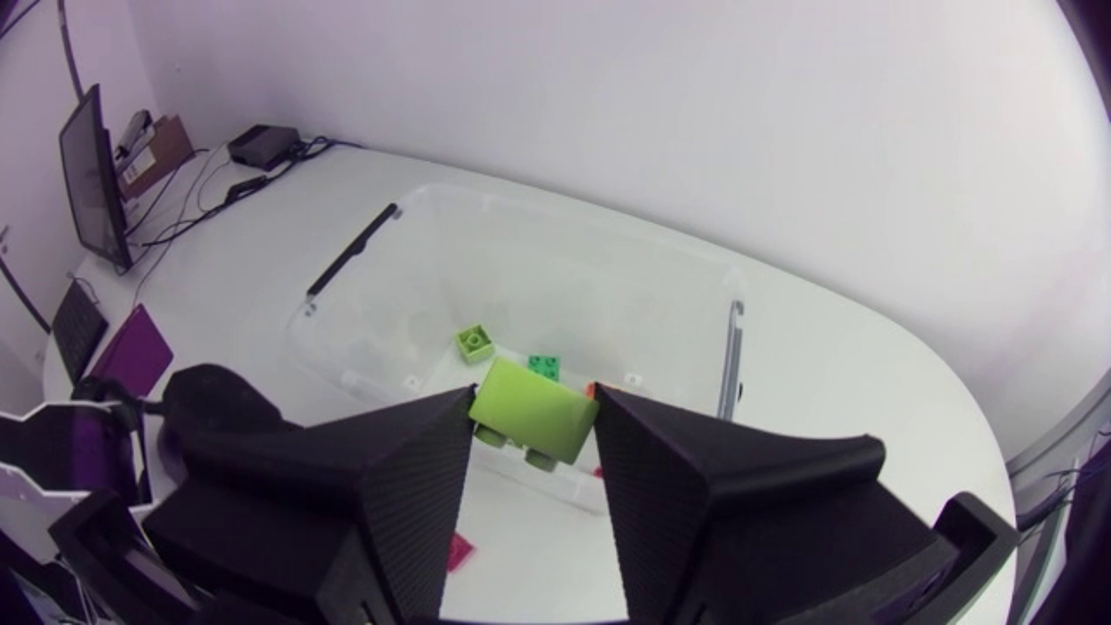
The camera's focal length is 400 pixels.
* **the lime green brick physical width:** 0.019 meters
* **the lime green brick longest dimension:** 0.030 meters
